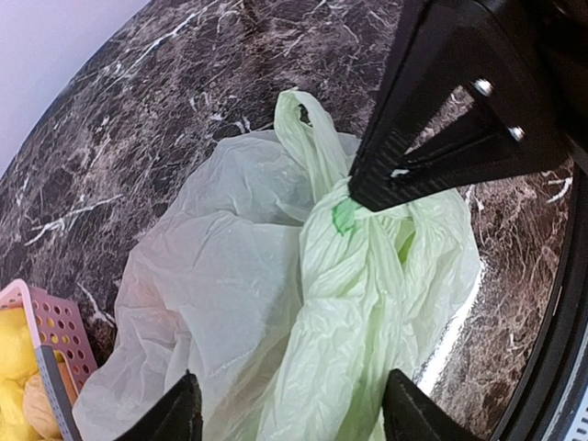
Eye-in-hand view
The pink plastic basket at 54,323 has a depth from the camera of nine inches.
